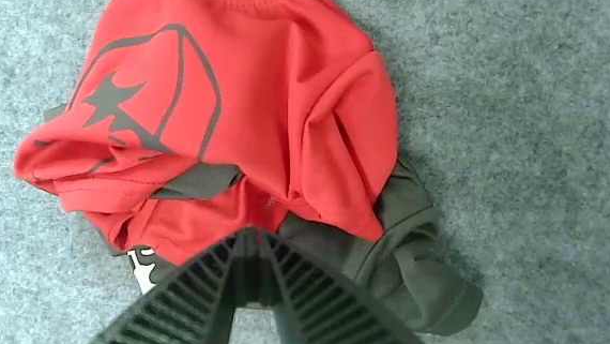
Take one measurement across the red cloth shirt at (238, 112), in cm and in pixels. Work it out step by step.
Real size ≈ 18.1 cm
Opposite edges: (26, 138), (393, 94)
Size in pixels = √((393 - 26)² + (138 - 94)²) = 370 px
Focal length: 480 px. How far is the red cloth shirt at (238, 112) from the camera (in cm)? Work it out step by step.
Depth = focal length · real size / size in pixels = 480 · 18.1 / 370 = 23.5 cm
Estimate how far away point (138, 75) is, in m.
0.23
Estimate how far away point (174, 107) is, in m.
0.22
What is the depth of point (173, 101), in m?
0.22
